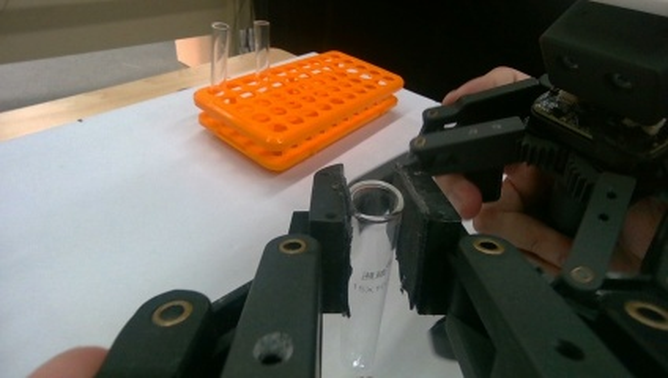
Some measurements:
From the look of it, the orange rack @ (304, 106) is 354 mm from the camera.
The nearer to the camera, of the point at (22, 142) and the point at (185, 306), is the point at (185, 306).
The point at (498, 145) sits 150 mm from the camera.
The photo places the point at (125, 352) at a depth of 51 mm.
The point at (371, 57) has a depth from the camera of 1249 mm.
